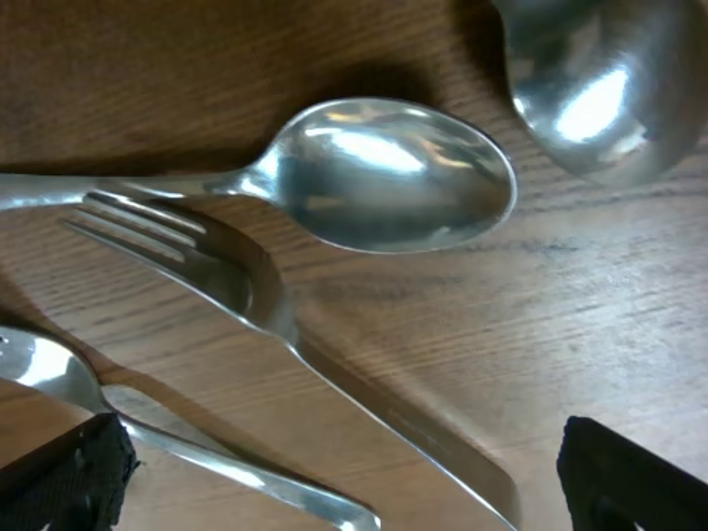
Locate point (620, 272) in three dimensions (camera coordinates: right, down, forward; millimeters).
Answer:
(80, 2, 145)

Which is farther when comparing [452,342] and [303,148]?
[452,342]

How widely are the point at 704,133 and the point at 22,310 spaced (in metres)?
0.21

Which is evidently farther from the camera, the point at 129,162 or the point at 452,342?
the point at 452,342

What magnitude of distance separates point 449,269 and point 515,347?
37 mm

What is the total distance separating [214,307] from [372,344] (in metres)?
0.05

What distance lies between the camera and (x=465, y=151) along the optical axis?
118mm

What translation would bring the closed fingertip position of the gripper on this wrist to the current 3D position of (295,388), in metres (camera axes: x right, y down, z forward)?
(-0.018, 0.009, 0.073)

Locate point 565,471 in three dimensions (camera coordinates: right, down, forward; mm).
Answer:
(41, 40, 94)

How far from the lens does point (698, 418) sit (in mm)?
171

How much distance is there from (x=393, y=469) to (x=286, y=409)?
0.163 feet

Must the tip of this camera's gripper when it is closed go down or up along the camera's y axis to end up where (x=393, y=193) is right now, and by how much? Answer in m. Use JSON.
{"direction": "up", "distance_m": 0.053}

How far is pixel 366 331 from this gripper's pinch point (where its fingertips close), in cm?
6.3

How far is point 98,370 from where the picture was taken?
167 mm

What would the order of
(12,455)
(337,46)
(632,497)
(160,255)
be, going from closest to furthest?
(632,497) < (337,46) < (160,255) < (12,455)

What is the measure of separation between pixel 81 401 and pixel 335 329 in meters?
0.10

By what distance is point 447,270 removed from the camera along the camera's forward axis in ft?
0.48

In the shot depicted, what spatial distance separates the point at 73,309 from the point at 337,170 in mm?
101

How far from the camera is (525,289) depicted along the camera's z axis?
5.83 inches

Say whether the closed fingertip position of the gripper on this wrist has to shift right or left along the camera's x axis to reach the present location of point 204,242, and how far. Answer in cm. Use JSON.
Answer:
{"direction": "left", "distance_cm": 4.0}

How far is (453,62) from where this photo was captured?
4.68 inches

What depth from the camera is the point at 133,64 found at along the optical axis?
0.12 metres

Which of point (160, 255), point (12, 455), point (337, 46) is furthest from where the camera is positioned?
point (12, 455)

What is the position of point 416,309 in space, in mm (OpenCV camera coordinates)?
(20, 14, 152)

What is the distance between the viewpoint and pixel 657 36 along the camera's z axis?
0.377 feet

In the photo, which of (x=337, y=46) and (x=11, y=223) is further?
(x=11, y=223)

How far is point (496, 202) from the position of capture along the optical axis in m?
0.12
